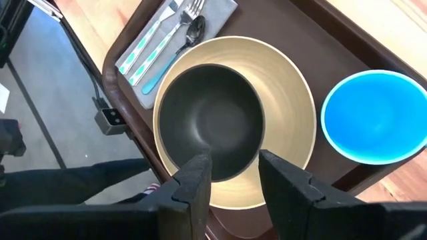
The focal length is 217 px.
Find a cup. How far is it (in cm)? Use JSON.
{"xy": [373, 116], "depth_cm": 26.3}
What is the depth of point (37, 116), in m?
2.065
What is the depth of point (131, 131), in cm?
42.4
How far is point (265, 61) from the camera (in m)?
0.311
